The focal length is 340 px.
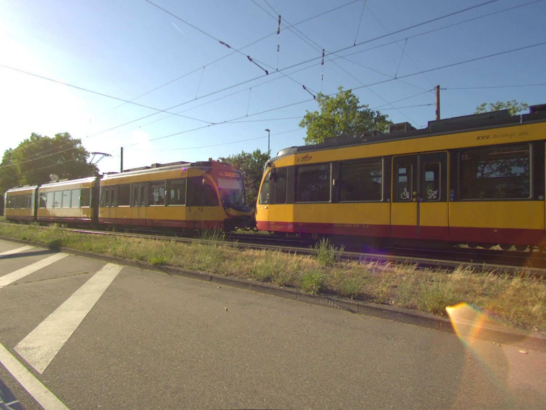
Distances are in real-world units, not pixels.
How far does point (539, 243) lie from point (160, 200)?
50.7ft

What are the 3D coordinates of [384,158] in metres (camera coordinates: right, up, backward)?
(3.37, 1.37, -10.58)

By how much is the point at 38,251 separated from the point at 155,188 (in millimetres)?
6622

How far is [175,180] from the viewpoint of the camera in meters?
16.9

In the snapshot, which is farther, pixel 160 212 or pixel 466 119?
pixel 160 212

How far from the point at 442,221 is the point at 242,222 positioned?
7.96 meters

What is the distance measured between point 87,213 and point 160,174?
8.73 metres

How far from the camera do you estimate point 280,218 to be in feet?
42.8

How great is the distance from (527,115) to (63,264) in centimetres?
1297

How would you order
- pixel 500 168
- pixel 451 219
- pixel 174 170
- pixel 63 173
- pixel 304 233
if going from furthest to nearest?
pixel 63 173, pixel 174 170, pixel 304 233, pixel 451 219, pixel 500 168

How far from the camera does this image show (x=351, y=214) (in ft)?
36.3

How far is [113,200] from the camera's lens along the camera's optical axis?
2114cm

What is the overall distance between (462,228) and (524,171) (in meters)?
1.88

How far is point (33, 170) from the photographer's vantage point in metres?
68.6

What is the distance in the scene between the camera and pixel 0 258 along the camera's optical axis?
35.8ft

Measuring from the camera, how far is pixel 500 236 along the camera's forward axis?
869 centimetres

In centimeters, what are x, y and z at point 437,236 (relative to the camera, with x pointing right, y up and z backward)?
(447, -83, -954)

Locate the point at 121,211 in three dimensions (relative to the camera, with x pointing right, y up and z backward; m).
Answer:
(-9.15, -0.38, -20.12)

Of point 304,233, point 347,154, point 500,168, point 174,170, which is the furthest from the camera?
point 174,170

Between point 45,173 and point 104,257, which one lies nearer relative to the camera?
point 104,257

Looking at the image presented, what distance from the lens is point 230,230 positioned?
48.8ft

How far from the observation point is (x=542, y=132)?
8.29 m

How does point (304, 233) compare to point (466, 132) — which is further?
point (304, 233)
